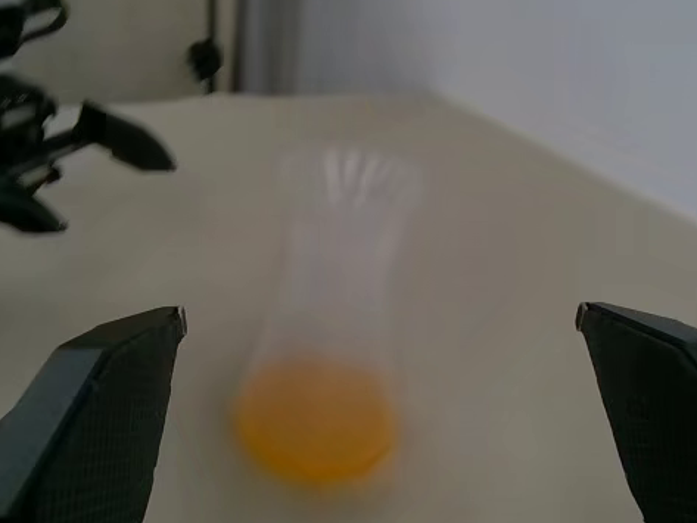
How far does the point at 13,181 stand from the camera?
302 millimetres

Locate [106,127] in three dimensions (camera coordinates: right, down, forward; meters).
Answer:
(-0.141, -0.078, 0.342)

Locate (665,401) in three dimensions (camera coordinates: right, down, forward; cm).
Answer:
(4.1, 1.8, 7.4)

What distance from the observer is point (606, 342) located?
3.63 inches

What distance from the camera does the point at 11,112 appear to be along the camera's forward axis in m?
0.304

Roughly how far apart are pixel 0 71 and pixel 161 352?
28.1 centimetres

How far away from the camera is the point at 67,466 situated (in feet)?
0.198

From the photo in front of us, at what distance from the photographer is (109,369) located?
7.1cm

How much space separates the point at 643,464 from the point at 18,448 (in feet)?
0.254

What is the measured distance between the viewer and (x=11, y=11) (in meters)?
0.276

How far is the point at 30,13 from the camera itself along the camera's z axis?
292 millimetres

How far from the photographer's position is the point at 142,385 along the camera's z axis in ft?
0.267

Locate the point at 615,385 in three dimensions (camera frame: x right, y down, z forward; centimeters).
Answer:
(4.2, 1.9, 8.9)

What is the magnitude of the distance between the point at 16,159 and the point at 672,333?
0.330 meters

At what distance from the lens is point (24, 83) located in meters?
0.312
